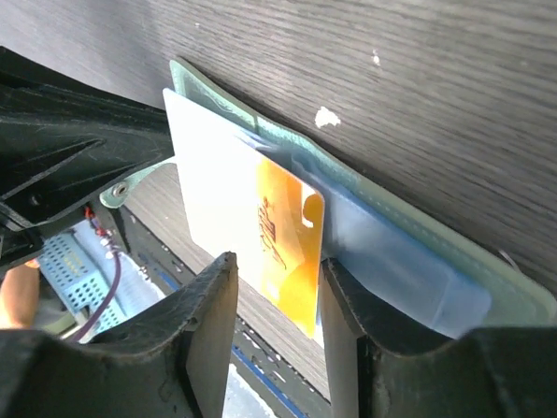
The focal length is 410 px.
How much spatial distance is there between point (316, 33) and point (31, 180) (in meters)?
0.137

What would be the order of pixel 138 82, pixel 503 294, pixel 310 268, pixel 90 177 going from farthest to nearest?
pixel 138 82 > pixel 90 177 > pixel 310 268 > pixel 503 294

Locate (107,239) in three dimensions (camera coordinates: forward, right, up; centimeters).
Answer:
(49.3, -20.7, -3.8)

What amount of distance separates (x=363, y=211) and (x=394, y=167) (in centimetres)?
1.7

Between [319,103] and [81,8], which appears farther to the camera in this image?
[81,8]

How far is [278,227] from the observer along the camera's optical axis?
6.08 inches

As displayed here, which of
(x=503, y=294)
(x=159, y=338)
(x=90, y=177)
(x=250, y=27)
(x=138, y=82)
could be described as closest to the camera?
(x=159, y=338)

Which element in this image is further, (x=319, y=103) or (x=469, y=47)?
(x=319, y=103)

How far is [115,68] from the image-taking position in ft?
0.741

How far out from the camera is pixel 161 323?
0.265ft

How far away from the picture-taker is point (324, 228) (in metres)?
0.140

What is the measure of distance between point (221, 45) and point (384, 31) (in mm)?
69

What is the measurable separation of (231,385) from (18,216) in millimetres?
314

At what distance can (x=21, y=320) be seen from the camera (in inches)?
47.43

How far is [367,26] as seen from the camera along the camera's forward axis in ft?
0.317

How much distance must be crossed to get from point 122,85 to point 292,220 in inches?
5.76

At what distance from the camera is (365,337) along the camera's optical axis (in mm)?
71

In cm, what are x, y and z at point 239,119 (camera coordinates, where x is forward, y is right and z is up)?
(15.1, -1.4, 3.3)

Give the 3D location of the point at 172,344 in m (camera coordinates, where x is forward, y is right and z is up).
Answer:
(0.066, -0.017, -0.022)

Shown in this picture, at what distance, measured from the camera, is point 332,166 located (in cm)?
12.6

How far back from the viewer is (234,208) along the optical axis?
0.571ft

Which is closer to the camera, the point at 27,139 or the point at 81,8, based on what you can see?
the point at 27,139

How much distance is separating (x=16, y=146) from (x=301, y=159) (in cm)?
12.0
